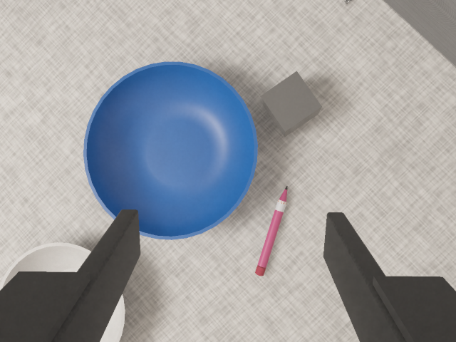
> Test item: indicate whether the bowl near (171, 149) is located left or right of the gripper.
left
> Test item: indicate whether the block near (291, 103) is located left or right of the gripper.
right
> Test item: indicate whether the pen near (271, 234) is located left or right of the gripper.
right
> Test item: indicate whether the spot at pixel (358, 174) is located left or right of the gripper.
right
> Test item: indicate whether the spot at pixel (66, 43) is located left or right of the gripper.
left
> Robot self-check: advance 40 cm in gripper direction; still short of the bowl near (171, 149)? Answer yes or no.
no
